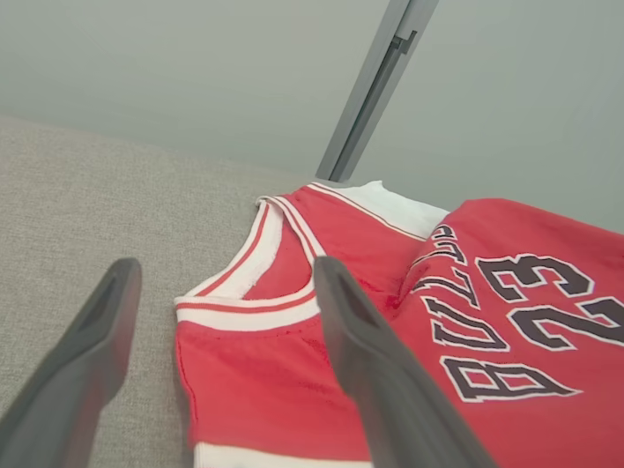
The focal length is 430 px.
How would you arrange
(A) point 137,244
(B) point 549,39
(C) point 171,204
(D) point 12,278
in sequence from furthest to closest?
1. (B) point 549,39
2. (C) point 171,204
3. (A) point 137,244
4. (D) point 12,278

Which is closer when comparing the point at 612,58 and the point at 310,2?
the point at 310,2

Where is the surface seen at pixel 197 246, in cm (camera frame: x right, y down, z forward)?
(-7.2, 0.8, 26.9)

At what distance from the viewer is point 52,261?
21.3cm

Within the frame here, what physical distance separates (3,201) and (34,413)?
23.7 cm

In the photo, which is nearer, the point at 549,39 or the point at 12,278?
the point at 12,278

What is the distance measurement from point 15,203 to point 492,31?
2.366ft

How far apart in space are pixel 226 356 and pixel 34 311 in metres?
0.094

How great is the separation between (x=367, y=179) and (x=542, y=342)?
57.7 cm

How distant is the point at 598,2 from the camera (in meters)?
0.730

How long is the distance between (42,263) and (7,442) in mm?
186

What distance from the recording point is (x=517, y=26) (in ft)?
2.374

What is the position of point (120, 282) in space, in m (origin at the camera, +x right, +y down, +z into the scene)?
(-0.042, 0.011, 0.090)

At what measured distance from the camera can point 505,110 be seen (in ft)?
2.647

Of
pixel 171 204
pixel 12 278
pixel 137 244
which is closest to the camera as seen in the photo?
pixel 12 278

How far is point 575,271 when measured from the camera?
333 millimetres

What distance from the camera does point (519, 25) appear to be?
0.723 metres

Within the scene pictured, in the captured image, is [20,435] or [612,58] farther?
[612,58]

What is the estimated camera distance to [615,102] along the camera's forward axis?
850 millimetres

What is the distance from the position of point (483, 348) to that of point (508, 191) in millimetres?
719

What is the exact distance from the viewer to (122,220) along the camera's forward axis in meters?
0.263

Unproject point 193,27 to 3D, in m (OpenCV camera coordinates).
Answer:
(-0.162, -0.285, 0.582)

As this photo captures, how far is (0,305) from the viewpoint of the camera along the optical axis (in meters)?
0.180
